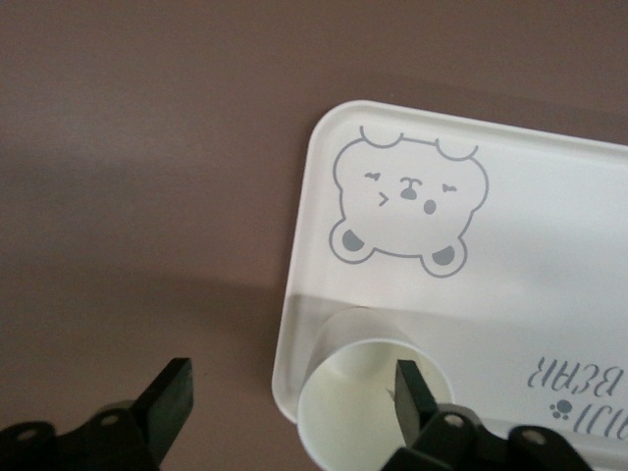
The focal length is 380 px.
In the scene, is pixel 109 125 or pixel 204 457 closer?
pixel 109 125

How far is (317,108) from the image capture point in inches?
9.76

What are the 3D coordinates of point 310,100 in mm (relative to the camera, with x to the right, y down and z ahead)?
(-4, -91, 247)

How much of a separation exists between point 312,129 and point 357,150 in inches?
1.30

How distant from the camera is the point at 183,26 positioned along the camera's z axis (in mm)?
241

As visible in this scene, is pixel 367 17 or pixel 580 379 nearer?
pixel 367 17

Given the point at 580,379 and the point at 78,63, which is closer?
the point at 78,63

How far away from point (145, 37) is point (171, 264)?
148 millimetres

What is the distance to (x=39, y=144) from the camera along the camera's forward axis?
0.25 meters

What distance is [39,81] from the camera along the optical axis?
245 millimetres

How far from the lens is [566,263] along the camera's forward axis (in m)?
0.26

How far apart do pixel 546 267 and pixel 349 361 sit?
0.15 m

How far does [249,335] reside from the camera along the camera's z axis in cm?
26.6

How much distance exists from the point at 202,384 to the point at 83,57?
233mm

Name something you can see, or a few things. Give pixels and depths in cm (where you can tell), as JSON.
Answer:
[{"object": "cup", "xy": [363, 411]}, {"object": "tray", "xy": [549, 255], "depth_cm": 25.7}]

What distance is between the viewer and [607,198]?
252 millimetres

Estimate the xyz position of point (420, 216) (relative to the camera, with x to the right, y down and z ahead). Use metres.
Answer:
(0.069, -0.016, 0.253)

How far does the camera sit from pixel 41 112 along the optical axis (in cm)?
24.7
